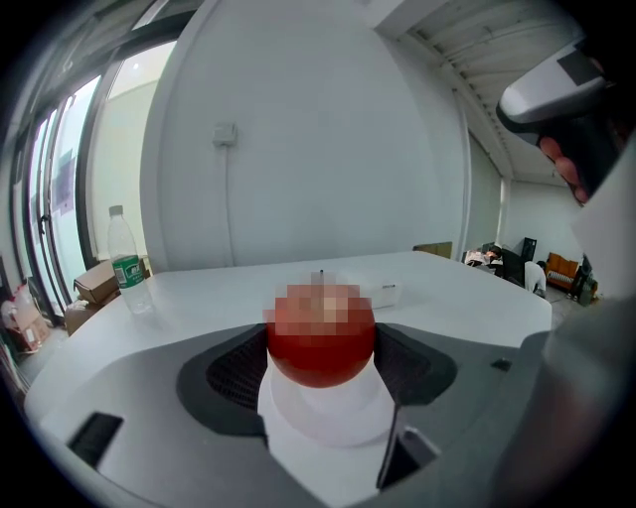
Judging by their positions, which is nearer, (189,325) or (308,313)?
(308,313)

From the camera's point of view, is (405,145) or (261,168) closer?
(261,168)

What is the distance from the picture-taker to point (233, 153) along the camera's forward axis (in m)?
0.457

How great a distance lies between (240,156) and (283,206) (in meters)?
0.260

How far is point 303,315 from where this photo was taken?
0.248 ft

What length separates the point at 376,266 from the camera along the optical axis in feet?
1.617

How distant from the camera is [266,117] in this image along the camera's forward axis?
1.491 ft

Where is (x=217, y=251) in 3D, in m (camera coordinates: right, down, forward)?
(-0.409, -0.005, 0.529)

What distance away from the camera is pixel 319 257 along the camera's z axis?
0.679m

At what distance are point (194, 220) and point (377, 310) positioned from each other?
666 mm

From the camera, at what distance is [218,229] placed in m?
0.512

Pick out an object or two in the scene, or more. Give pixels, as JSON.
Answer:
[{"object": "white plate", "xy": [323, 418]}]

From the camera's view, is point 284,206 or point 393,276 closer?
point 393,276

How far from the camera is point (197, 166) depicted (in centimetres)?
42.1

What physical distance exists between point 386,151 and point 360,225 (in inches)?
17.25

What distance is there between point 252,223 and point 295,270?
0.868 ft

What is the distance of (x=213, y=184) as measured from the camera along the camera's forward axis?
46.3 cm

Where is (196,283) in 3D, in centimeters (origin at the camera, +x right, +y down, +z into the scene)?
(-36.8, 9.1, 36.8)
